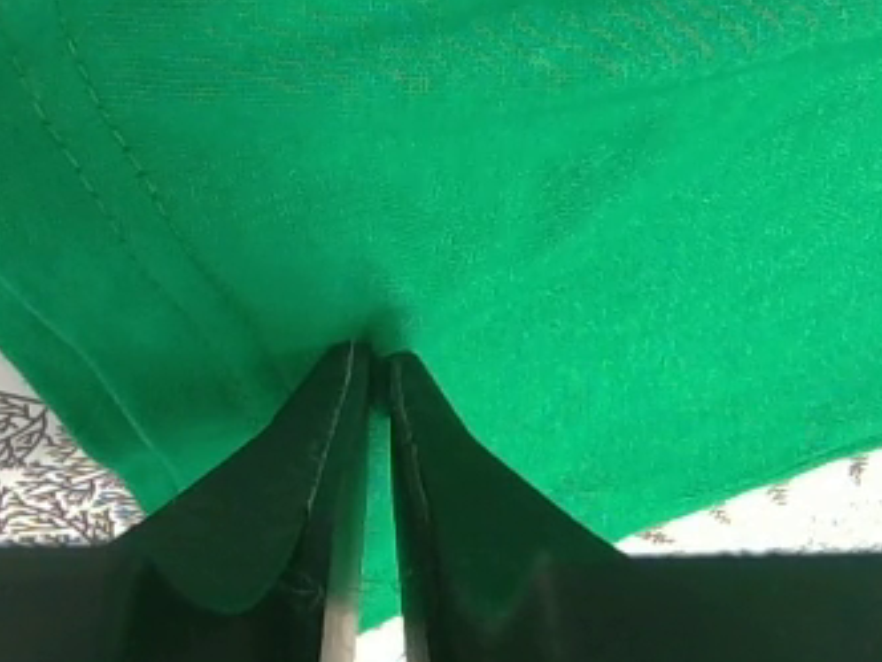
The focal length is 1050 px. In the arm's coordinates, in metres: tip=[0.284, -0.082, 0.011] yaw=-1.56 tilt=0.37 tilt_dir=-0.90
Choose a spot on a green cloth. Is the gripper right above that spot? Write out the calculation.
Green cloth: pixel (686, 19)
Spot straight below the gripper: (370, 369)
Gap right in the image ≈ 0.041 m
Gap up in the image ≈ 0.050 m
Image right, in the arm's axes = (cos(yaw), sin(yaw)) = (cos(-1.56), sin(-1.56)) = (0.011, -1.000)
Image up, in the arm's axes = (-sin(yaw), cos(yaw)) = (1.000, 0.011)
Move = gap right × image right + gap up × image up = 0.041 × (0.011, -1.000) + 0.050 × (1.000, 0.011) = (0.050, -0.040) m
Goal = tip + move = (0.284, -0.082) + (0.050, -0.040) = (0.334, -0.122) m
Distance to move = √(0.050² + (-0.040)²) = 0.064 m
Lined up (within 0.02 m)? 0.064 ≥ 0.02, so no
